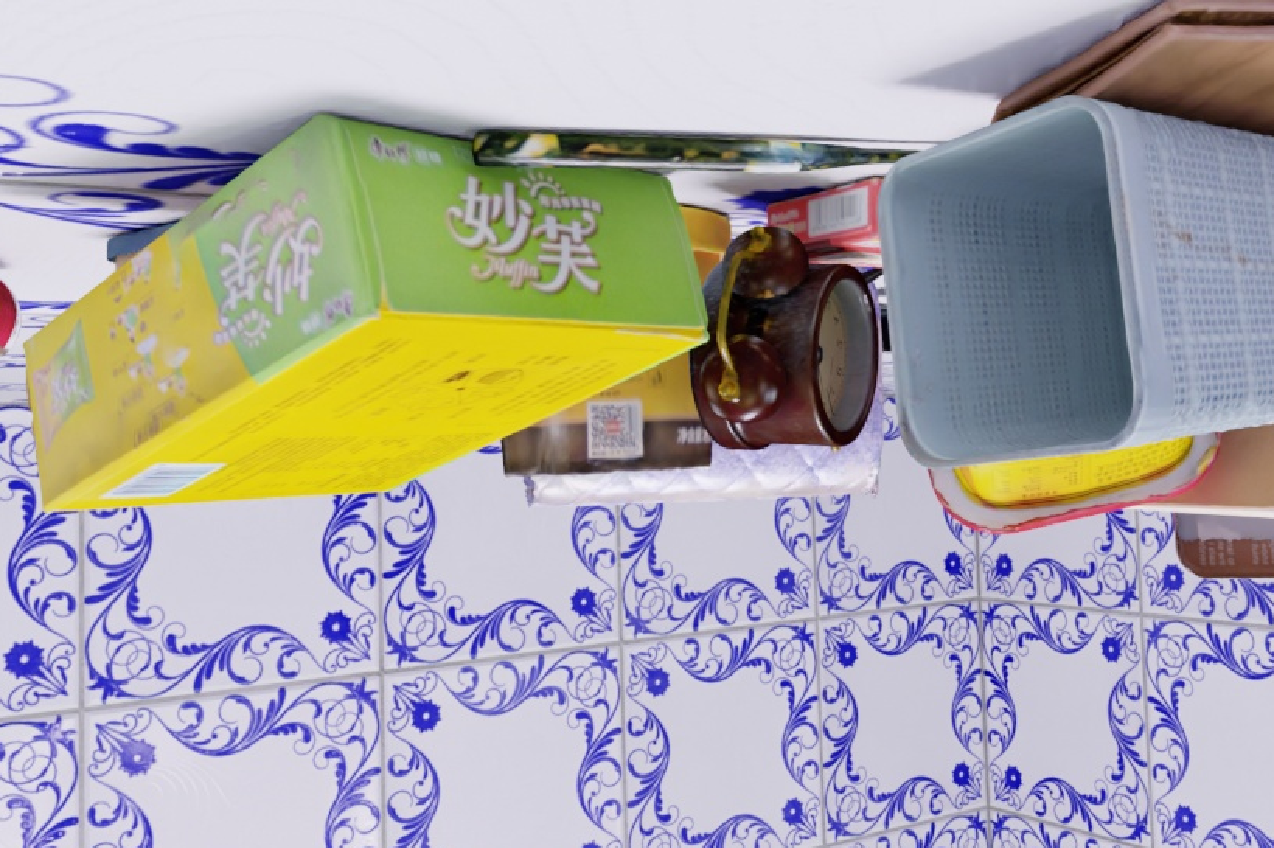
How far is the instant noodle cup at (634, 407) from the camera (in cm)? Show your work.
Edges: (682, 206), (684, 469)
True span parallel to the image plane ≈ 11.9 cm
Span in the image = √((684 − 682)² + (469 − 206)²) = 263 px
Focal length ≈ 1430 px
Depth = focal length × true span / span in the image = 1430 × 11.9 / 263 = 64.7 cm
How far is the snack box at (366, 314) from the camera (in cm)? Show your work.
Edges: (25, 344), (703, 297)
True span parallel to the image plane ≈ 25.3 cm
Span in the image = √((703 − 25)² + (344 − 297)²) = 680 px
Depth = focal length × true span / span in the image = 1430 × 25.3 / 680 = 53.2 cm
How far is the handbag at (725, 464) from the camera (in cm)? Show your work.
Edges: (528, 503), (884, 396)
True span parallel to the image plane ≈ 20.0 cm
Span in the image = √((884 − 528)² + (503 − 396)²) = 372 px
Depth = focal length × true span / span in the image = 1430 × 20.0 / 372 = 76.9 cm
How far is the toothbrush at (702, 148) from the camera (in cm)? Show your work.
Edges: (473, 145), (915, 153)
True span parallel to the image plane ≈ 14.8 cm
Span in the image = √((915 − 473)² + (153 − 145)²) = 442 px
Depth = focal length × true span / span in the image = 1430 × 14.8 / 442 = 47.9 cm
